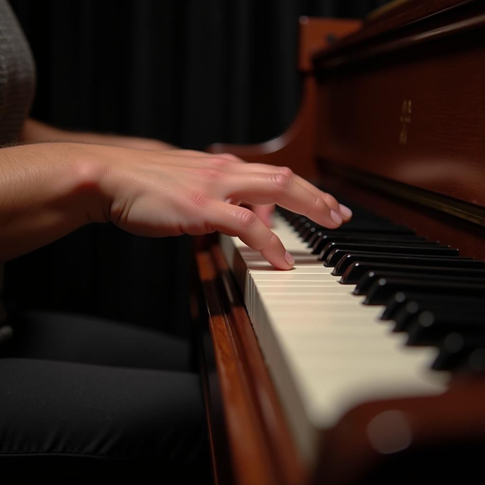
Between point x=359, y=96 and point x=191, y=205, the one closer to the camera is point x=191, y=205.
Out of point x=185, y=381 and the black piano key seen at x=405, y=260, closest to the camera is the black piano key seen at x=405, y=260.
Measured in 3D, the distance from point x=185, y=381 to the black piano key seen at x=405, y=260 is 19.7 centimeters.
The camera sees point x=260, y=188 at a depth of 59.4 centimeters.
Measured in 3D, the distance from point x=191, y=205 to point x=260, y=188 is 5.0 centimeters.
